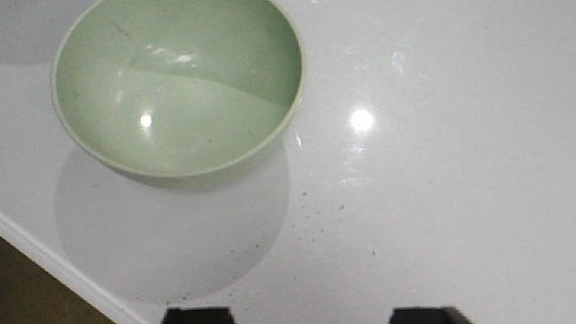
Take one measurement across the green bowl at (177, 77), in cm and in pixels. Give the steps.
True size ≈ 12.8 cm
Opposite edges: (53, 75), (301, 75)
Size in the image = 301 − 53 = 248 px
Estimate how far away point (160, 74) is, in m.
0.356
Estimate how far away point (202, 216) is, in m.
0.338
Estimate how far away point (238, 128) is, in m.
0.352
